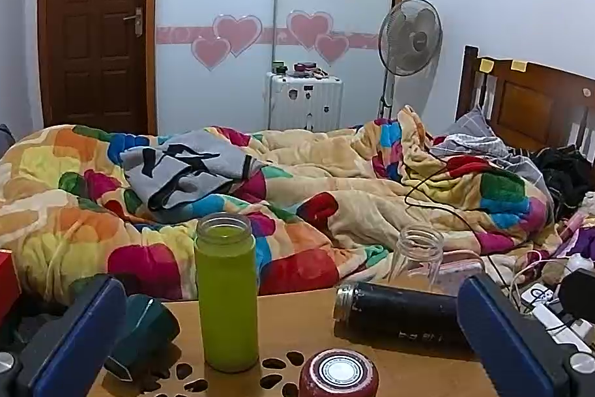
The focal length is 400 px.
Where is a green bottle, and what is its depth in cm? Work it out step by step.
Pixel: (226, 292)
Endpoints: (197, 295), (257, 292)
Apparent size = √((257 - 197)² + (295 - 292)²) = 60 px
Real size ≈ 6.1 cm
Depth = focal length × real size / apparent size = 400 × 6.1 / 60 = 40.7 cm
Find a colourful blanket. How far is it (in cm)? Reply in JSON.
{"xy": [292, 193], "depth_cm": 100.5}
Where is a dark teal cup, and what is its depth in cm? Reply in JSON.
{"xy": [143, 327], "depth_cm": 39.2}
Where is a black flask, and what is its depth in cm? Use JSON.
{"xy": [400, 315], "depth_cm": 45.6}
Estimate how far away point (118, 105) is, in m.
2.729
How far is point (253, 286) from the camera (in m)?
0.394
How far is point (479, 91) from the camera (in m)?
1.751
